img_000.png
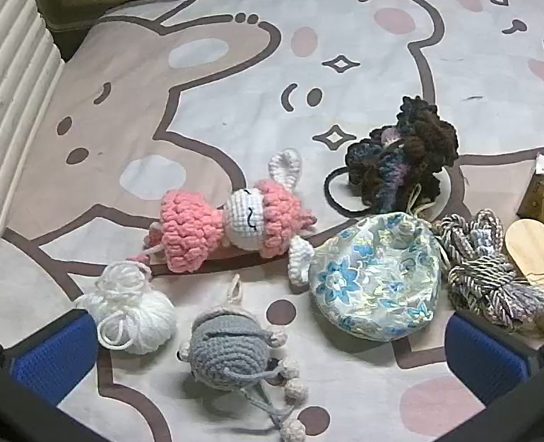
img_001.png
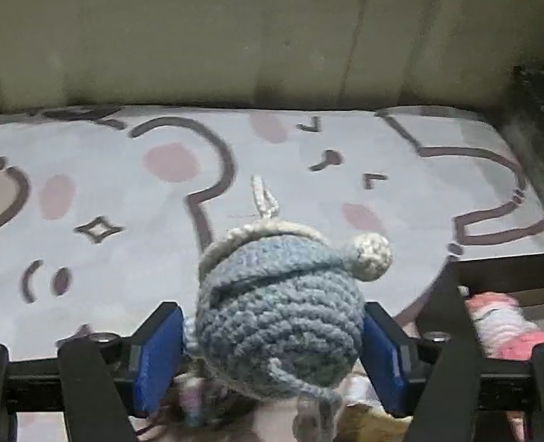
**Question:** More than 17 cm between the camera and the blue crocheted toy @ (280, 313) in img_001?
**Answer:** Nope.

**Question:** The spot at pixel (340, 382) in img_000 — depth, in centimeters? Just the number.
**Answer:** 35.0

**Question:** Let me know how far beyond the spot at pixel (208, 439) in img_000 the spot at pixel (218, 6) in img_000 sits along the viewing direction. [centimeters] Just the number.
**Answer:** 23.5

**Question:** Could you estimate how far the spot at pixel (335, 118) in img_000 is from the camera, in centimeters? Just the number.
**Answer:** 46.0

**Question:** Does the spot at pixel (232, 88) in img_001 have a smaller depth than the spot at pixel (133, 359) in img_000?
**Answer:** Nope.

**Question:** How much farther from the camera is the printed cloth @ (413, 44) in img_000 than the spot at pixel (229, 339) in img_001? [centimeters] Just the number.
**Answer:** 36.7

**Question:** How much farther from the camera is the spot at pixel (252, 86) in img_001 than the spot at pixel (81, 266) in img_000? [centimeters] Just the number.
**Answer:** 8.8

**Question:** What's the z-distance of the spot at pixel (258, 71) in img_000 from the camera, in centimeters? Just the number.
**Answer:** 50.5

